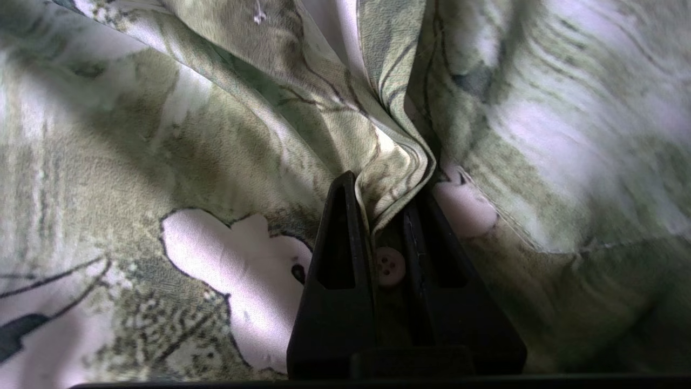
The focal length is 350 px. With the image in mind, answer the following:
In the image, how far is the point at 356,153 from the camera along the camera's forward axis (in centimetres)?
12.0
